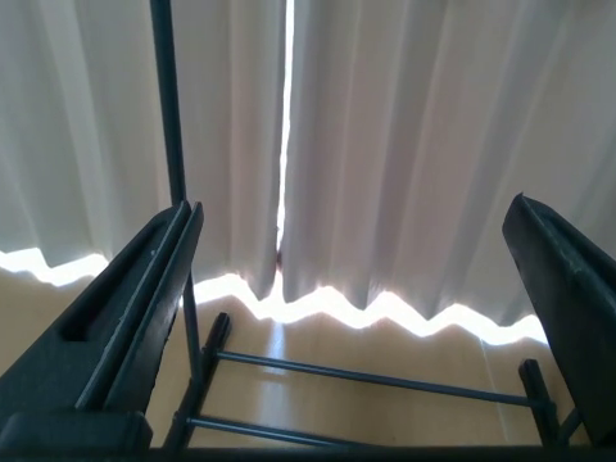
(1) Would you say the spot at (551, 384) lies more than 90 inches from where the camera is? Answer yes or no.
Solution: No
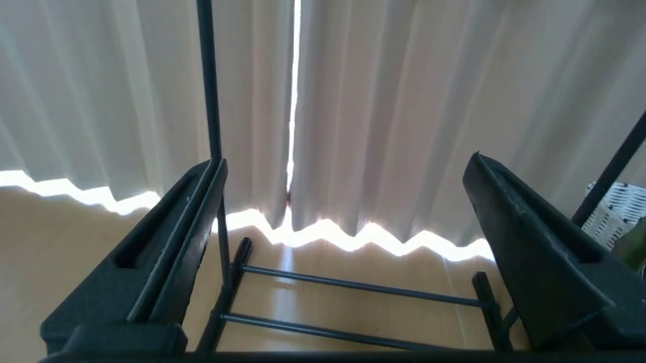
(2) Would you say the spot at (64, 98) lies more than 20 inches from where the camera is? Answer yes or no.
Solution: Yes
